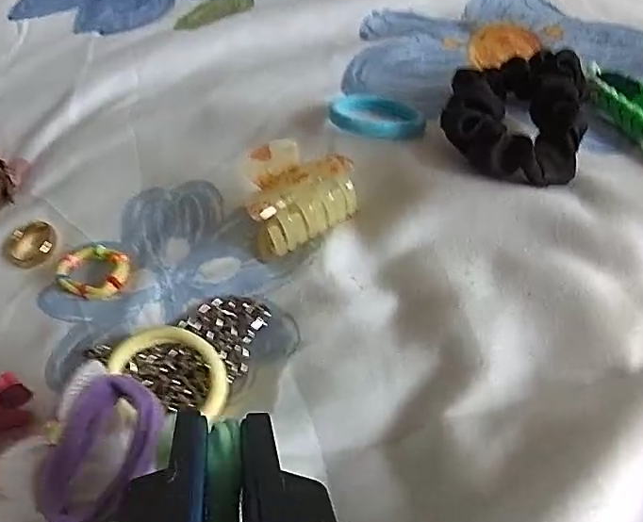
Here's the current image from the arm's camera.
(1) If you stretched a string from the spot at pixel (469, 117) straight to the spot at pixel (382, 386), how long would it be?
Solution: roughly 111 mm
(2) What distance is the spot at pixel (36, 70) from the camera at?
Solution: 344 mm or so.
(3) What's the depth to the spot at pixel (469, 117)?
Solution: Roughly 216 mm from the viewpoint.
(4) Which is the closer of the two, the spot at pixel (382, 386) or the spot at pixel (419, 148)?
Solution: I'd say the spot at pixel (382, 386).
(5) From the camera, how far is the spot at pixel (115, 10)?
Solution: It's 395 mm away.
